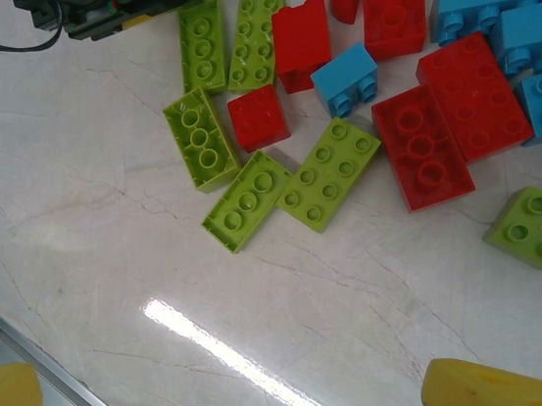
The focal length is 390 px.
Operator: Compared with the brick seen at (x=429, y=168), which side is the light blue lego seen at (x=344, y=82) on in the image, left or right?
Robot: left
Operator: In the image, does the brick seen at (x=429, y=168) appear up or down from the light blue lego seen at (x=344, y=82)?
Robot: down
Operator: Picture the gripper moving 40 centimetres forward the way it points: would its fingertips end up past the light blue lego seen at (x=344, y=82)?
Robot: yep
